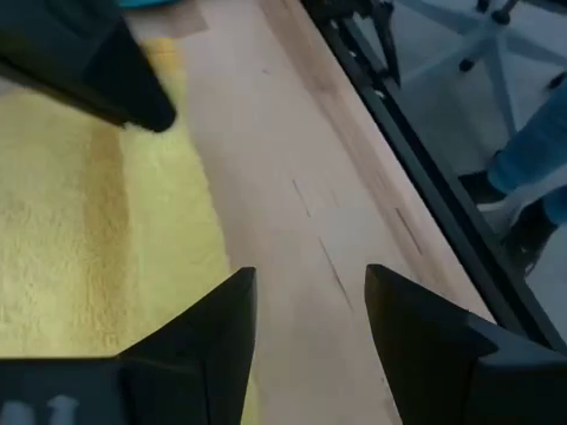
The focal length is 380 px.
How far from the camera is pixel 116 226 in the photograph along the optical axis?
15.9cm

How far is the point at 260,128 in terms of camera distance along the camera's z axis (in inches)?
7.28

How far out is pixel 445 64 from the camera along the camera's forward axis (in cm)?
106.0

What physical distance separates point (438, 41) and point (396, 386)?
1.20 meters

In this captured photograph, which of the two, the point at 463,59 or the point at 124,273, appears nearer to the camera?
the point at 124,273

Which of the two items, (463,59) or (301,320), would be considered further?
(463,59)

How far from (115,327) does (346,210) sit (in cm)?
10.7

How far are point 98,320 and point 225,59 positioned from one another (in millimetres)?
139

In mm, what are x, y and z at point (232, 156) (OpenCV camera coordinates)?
(-24, -26, 178)

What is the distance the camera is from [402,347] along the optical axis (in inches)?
3.22

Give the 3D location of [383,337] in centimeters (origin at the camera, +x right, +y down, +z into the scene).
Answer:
(2.4, 3.0, 9.2)

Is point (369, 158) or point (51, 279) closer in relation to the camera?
point (51, 279)

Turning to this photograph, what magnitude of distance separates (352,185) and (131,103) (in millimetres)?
100

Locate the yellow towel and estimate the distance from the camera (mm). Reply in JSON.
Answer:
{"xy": [24, 224], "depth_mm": 158}

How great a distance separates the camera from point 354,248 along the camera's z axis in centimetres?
16.6

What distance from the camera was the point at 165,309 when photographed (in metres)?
0.14

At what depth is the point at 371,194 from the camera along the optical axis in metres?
0.18

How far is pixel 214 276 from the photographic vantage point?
0.464 feet
